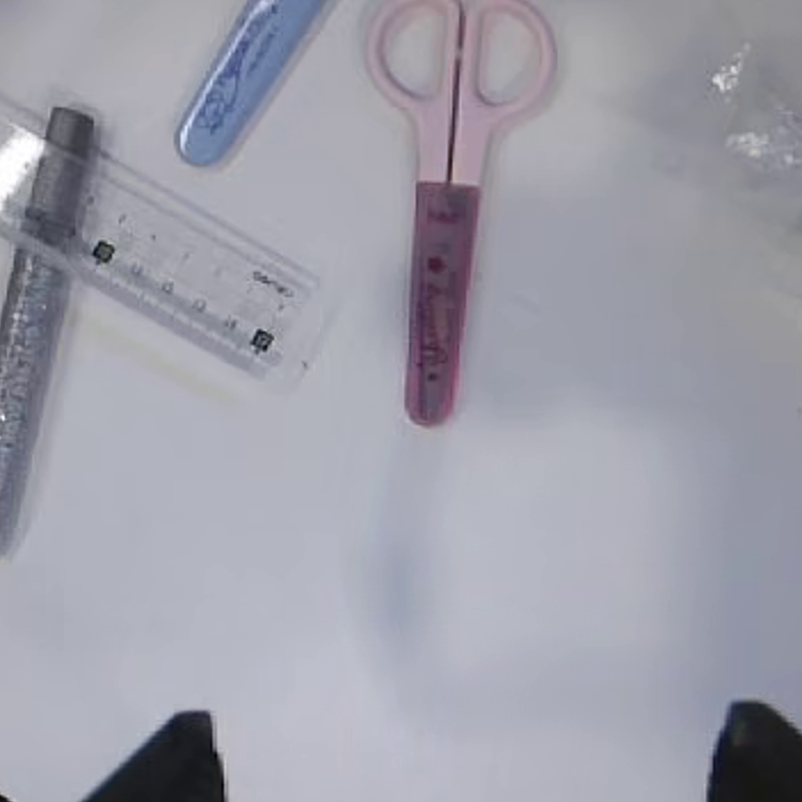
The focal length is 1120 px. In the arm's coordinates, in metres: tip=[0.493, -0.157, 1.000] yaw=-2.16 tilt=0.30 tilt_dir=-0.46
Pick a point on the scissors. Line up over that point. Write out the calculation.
Scissors: pixel (453, 117)
Spot straight below the gripper: (474, 501)
Gap right in the picture: about -0.007 m
Gap up in the picture: about 0.111 m
Picture right, in the arm's axes = (cos(yaw), sin(yaw)) = (cos(-2.16), sin(-2.16)) = (-0.556, -0.831)
Picture up, in the arm's axes = (-sin(yaw), cos(yaw)) = (0.831, -0.556)
Move = gap right * picture right + gap up * picture up = -0.007 * (-0.556, -0.831) + 0.111 * (0.831, -0.556) = (0.096, -0.056) m
Target = tip + move = (0.493, -0.157) + (0.096, -0.056) = (0.589, -0.213) m
Distance to move = sqrt(0.096^2 + (-0.056)^2) = 0.111 m
Already lined up (within 0.02 m)? 0.111 >= 0.02, so no
